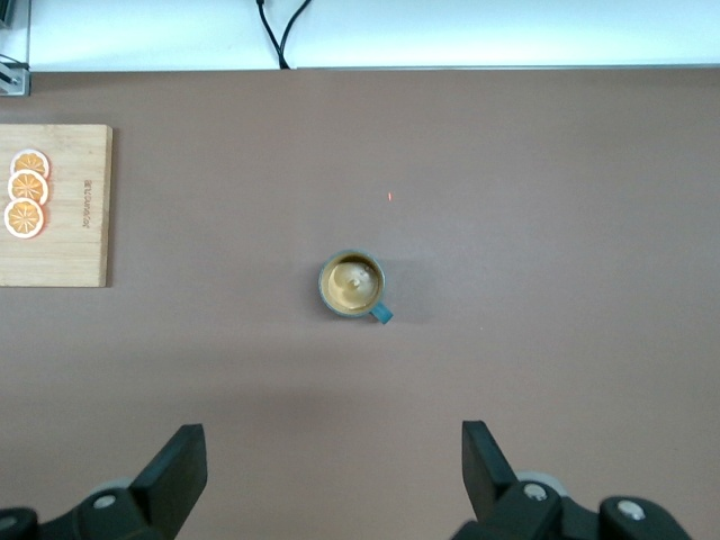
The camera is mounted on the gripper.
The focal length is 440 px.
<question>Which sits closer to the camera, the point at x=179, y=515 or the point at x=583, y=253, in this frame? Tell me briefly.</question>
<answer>The point at x=179, y=515 is closer to the camera.</answer>
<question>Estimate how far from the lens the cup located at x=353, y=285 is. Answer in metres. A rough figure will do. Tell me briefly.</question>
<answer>Approximately 0.62 m.</answer>
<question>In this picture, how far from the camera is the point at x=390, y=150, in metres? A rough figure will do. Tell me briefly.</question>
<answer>0.64 m, roughly.</answer>
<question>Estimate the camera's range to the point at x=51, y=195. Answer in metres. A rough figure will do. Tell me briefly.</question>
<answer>Roughly 0.63 m from the viewpoint.</answer>
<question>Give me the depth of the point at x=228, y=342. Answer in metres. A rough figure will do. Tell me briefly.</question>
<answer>Around 0.62 m.</answer>
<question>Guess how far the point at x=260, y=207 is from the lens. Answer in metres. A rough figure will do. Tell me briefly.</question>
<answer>Close to 0.64 m.</answer>
